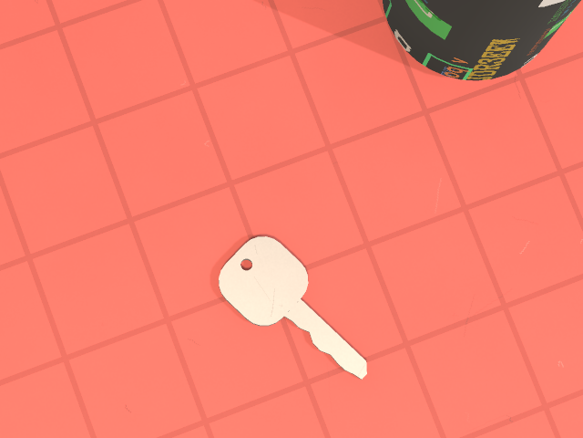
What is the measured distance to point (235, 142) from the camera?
499 mm

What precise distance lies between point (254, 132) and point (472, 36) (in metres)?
0.09

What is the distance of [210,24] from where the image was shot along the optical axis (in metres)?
0.51

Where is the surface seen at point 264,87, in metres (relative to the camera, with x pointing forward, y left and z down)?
(0.503, 0.009, -0.045)

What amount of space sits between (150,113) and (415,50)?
9.3cm

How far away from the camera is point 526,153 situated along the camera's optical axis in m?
0.50

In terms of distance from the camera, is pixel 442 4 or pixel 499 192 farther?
pixel 499 192

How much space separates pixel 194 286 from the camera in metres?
0.49

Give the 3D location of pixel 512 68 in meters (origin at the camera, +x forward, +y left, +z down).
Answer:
(0.496, -0.075, -0.051)

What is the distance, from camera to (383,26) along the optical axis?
509 mm

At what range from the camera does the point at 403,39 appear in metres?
0.50

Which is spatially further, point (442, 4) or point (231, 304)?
point (231, 304)

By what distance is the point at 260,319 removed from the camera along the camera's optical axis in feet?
1.60

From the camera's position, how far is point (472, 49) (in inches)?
18.40

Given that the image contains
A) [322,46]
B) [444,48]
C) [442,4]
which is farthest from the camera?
[322,46]

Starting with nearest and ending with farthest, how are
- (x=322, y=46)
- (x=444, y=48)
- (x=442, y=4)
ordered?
(x=442, y=4)
(x=444, y=48)
(x=322, y=46)

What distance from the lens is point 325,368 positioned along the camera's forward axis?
48.8cm

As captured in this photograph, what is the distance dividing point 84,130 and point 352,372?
12.3cm

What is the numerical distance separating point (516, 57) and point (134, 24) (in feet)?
0.43

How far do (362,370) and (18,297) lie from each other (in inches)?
4.61

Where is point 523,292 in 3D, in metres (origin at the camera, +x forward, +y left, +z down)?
(0.496, -0.079, 0.025)

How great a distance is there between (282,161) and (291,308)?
5.1cm
